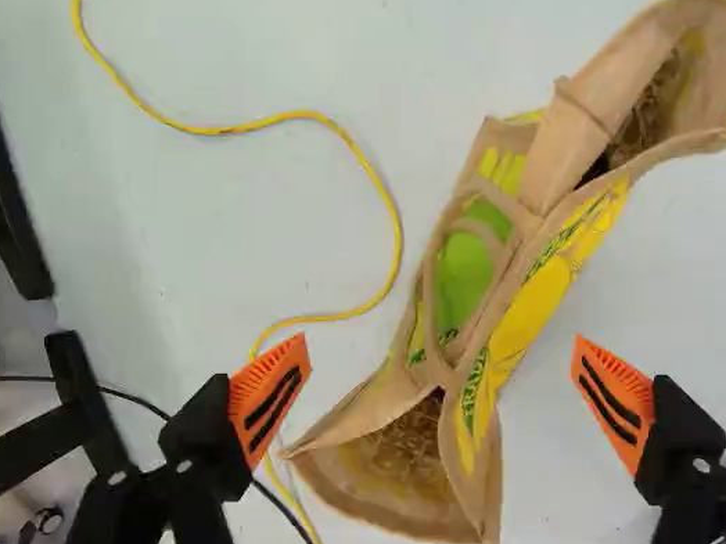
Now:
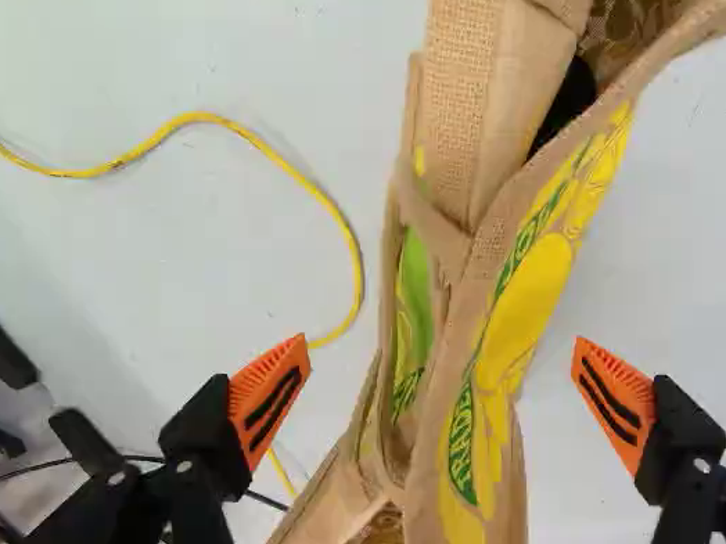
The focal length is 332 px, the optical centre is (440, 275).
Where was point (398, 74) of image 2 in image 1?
[471, 127]
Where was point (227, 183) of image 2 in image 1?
[314, 169]
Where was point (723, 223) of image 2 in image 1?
[677, 288]
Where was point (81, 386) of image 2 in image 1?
[90, 311]
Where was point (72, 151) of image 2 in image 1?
[190, 110]
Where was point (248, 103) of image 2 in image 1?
[354, 116]
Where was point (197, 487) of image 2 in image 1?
on the gripper
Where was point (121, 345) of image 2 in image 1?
[154, 280]
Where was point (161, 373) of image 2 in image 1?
[181, 314]
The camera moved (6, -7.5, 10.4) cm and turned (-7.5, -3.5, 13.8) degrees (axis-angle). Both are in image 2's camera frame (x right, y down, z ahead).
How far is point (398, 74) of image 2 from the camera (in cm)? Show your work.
Same point in image 1: (471, 127)
Lens distortion: small
Without the rotation = (471, 127) rotated by (7.5, 3.5, -13.8) degrees = (450, 65)
Parallax in x = 450 - 398 = 52 px
Pixels from centre = 450 - 440 = 10 px
Depth = (focal length * move right - pixels from centre * move ahead) / parallax = (332 * 6 - 10 * 10.4) / 52 = (1992 - 104) / 52 = 1888 / 52 = 36.3 cm
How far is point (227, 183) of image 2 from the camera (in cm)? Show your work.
Same point in image 1: (314, 169)
Lens distortion: small
Without the rotation = (314, 169) rotated by (7.5, 3.5, -13.8) degrees = (304, 155)
Parallax in x = 304 - 227 = 77 px
Pixels from centre = 304 - 440 = -136 px
Depth = (focal length * move right - pixels from centre * move ahead) / parallax = (332 * 6 - (-136) * 10.4) / 77 = (1992 - (-1414.4)) / 77 = 3406.4 / 77 = 44.2 cm
